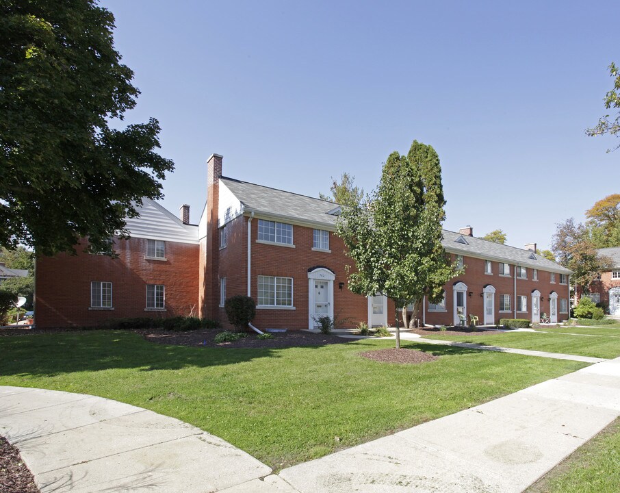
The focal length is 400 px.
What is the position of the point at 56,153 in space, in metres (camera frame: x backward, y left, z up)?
(-10.62, 6.75, 2.47)

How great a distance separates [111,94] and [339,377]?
11.8m

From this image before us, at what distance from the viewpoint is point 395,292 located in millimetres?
10680

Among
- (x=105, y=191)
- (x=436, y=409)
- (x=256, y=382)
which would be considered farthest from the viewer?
(x=105, y=191)

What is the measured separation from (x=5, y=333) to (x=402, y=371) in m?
17.3

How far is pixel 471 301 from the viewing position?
2900 cm

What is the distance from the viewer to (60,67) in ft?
35.2

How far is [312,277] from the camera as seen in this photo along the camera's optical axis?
19312mm

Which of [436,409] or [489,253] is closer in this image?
[436,409]

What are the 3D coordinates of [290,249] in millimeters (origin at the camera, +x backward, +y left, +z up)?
(-18812, 920, -145)

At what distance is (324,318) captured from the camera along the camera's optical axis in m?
17.8

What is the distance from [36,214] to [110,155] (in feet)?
12.5

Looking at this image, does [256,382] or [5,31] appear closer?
[256,382]

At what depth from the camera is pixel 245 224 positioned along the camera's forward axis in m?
17.5

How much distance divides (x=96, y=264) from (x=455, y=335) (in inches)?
725

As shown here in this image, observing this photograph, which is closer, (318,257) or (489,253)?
(318,257)

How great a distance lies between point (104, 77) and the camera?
510 inches

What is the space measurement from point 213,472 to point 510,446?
3339 millimetres

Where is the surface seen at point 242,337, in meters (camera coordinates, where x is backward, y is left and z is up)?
(-14.62, 2.47, -3.35)

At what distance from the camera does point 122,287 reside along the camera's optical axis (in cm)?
2148

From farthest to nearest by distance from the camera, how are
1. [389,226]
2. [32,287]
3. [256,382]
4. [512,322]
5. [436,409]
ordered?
[32,287] > [512,322] > [389,226] > [256,382] > [436,409]

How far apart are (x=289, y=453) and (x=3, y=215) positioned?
14939mm

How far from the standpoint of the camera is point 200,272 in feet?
78.8
